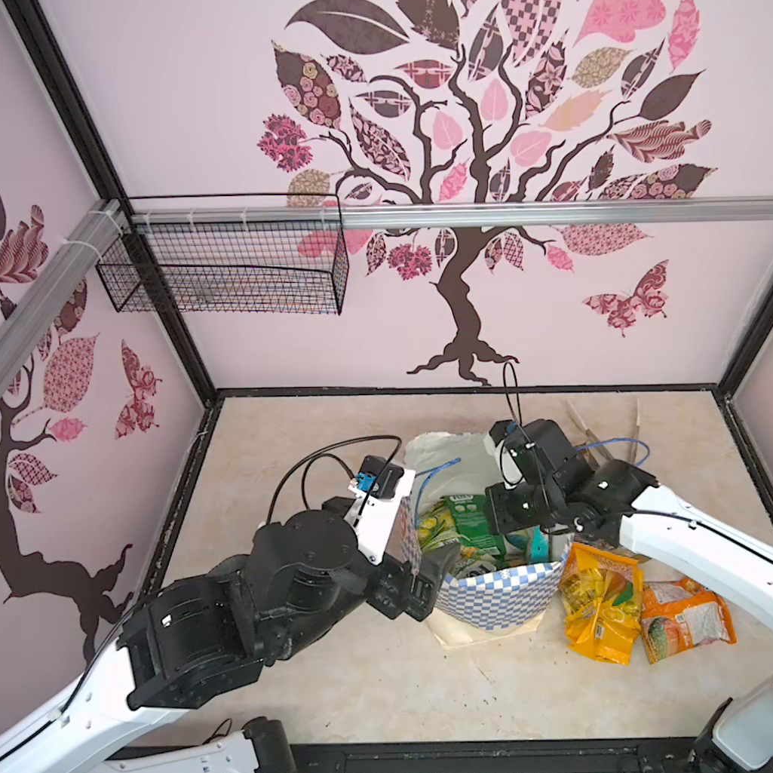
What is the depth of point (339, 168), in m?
0.90
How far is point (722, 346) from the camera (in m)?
1.23
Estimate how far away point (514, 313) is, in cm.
114.7
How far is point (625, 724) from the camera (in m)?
0.81
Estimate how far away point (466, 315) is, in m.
1.14
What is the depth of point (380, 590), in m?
0.51
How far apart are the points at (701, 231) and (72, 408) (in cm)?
110.3
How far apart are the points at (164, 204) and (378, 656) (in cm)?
83.6
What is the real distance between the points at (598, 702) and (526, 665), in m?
0.12
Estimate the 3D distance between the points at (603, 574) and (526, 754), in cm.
28.4
